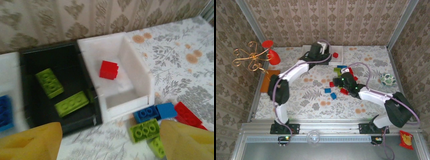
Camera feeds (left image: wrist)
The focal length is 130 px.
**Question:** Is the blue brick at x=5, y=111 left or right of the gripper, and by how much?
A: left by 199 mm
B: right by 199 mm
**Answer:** A: left by 199 mm

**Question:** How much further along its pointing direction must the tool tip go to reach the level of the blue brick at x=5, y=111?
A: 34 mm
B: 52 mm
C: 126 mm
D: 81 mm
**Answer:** C: 126 mm

